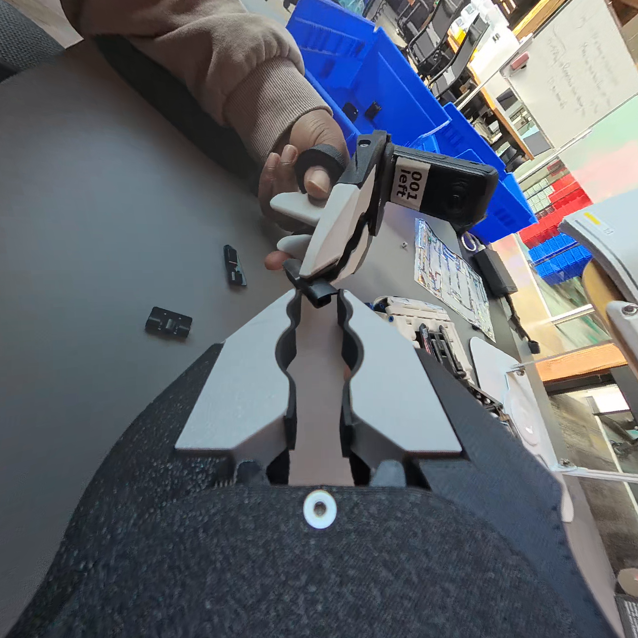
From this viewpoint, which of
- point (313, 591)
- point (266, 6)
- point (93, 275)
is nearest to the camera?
point (313, 591)

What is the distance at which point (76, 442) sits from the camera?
0.132 m

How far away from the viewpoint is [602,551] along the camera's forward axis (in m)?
0.372

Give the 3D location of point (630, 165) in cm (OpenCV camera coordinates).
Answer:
(386.1, -190.0, 332.8)

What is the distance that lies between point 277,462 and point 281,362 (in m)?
0.116

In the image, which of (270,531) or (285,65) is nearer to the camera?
(270,531)

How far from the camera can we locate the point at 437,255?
473 millimetres

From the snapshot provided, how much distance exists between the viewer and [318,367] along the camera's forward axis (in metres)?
0.232

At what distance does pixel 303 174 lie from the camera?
0.193 metres

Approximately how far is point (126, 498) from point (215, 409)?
0.079 ft

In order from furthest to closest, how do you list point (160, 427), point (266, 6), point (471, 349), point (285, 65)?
point (266, 6), point (471, 349), point (285, 65), point (160, 427)

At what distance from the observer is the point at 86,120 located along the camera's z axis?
0.668 feet

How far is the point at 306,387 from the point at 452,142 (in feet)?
2.510

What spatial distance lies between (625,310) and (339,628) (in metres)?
0.388

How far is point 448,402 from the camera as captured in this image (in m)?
0.074

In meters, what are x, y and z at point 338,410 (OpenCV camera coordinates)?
(0.016, 0.074, 0.225)

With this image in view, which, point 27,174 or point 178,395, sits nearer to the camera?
point 178,395

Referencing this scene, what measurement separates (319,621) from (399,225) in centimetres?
46.1

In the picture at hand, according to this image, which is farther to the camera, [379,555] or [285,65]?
[285,65]

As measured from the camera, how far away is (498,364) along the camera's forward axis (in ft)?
1.386

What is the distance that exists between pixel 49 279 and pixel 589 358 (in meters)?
2.801

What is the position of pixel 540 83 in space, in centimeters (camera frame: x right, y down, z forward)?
(177.5, -189.0, 215.9)

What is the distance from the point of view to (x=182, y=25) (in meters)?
0.210
